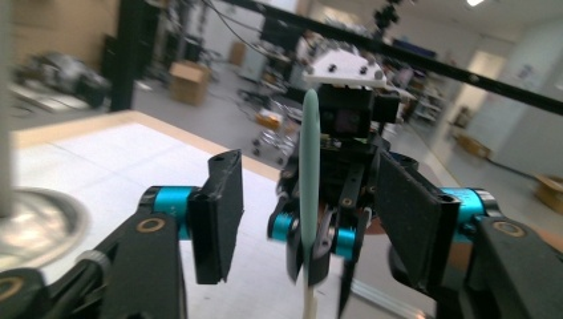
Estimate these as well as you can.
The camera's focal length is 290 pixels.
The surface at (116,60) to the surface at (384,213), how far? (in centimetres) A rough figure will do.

162 centimetres

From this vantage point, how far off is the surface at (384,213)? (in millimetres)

96 millimetres

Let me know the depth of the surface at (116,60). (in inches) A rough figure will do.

55 inches

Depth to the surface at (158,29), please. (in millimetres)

3230 millimetres

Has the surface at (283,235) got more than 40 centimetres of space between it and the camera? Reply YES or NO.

NO

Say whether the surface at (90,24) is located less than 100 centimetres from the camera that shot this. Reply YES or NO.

NO

